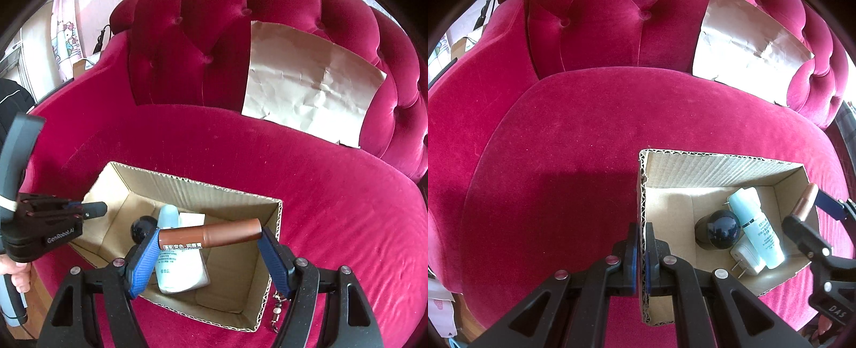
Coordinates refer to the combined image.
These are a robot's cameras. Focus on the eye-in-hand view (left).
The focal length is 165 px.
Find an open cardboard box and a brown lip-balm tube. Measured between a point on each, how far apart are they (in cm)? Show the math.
Open cardboard box: at (187, 188), depth ~ 17.2 cm
Brown lip-balm tube: at (210, 235), depth ~ 10.7 cm
Difference in the image plane ~ 4.0 cm
Depth difference = 17.2 - 10.7 = 6.5 cm
Distance = sqrt(difference in the image plane**2 + depth difference**2) = sqrt(4.0**2 + 6.5**2) = 7.6 cm
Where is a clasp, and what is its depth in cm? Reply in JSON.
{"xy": [278, 308], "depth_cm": 13.9}
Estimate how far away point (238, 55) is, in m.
0.290
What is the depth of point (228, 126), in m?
0.330
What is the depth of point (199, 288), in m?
0.159
